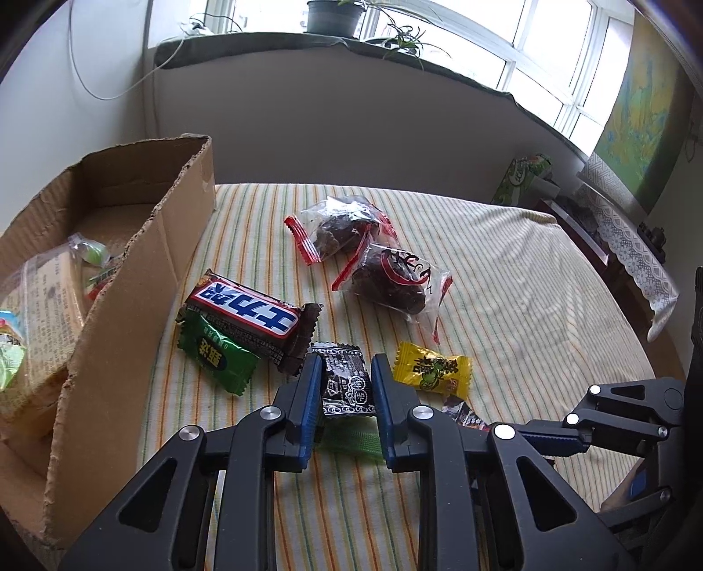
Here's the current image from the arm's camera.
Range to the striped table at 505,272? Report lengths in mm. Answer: Approximately 234 millimeters.
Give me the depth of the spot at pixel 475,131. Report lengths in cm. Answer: Approximately 63.6 centimeters.
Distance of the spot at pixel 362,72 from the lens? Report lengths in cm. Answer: Approximately 47.5 centimeters.
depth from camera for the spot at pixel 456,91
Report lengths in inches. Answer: Approximately 20.9 inches.
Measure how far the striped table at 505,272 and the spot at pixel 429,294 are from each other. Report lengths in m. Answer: Approximately 0.128 meters.
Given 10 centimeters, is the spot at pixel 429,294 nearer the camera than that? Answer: Nope.
